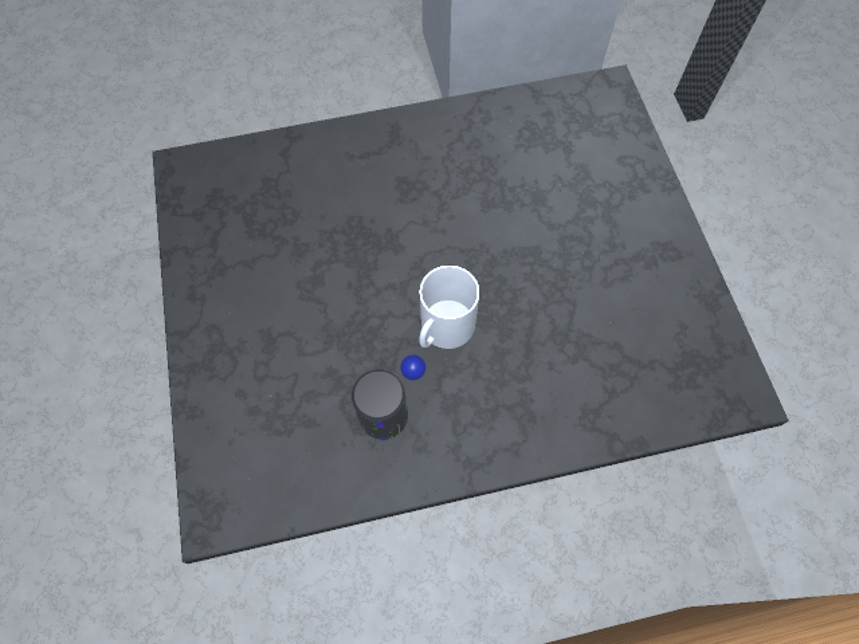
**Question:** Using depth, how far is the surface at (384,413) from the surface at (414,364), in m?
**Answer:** 0.126

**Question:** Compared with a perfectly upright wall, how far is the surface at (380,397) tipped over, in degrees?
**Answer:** 90

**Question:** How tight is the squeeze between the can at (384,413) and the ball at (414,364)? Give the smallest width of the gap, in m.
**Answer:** 0.028

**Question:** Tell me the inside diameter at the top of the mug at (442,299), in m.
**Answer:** 0.081

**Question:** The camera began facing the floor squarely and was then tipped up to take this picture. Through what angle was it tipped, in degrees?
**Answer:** 24

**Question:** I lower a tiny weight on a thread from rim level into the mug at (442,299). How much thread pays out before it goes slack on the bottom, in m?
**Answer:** 0.112

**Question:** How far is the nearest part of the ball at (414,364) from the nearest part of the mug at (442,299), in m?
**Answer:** 0.015

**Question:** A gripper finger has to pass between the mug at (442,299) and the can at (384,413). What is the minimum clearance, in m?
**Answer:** 0.074

